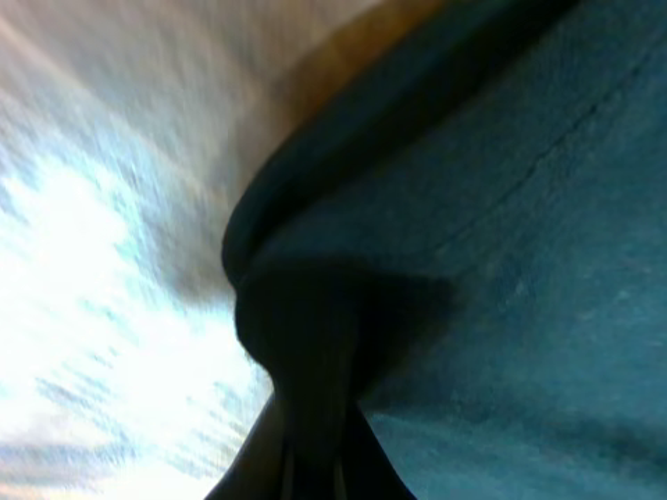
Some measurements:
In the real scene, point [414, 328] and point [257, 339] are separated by 1.2 inches, point to point.
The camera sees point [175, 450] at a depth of 4.1 inches.
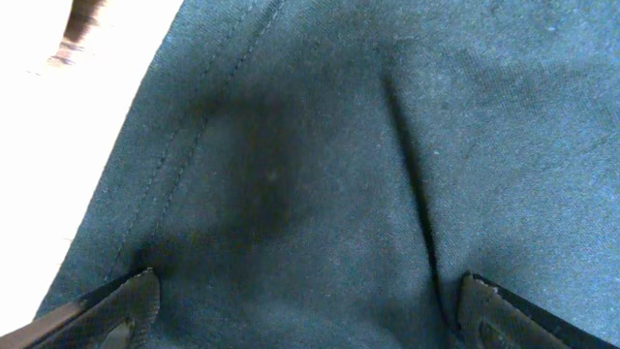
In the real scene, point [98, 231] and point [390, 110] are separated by 3.9 inches, point to point.
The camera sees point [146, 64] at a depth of 3.9 inches.
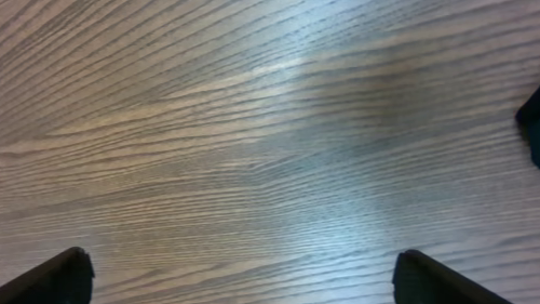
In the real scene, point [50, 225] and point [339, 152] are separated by 12.7 inches, point to point.
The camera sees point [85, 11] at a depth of 10.8 inches.
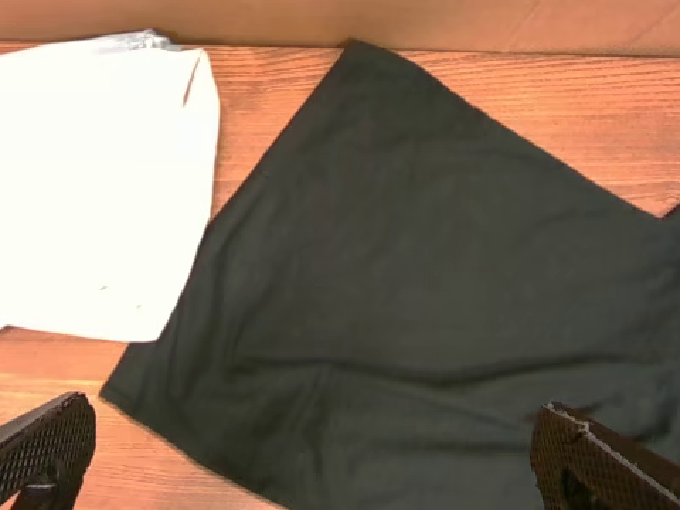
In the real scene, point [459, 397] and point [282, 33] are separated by 16.9 inches, point to point.
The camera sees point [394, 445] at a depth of 17.5 inches.
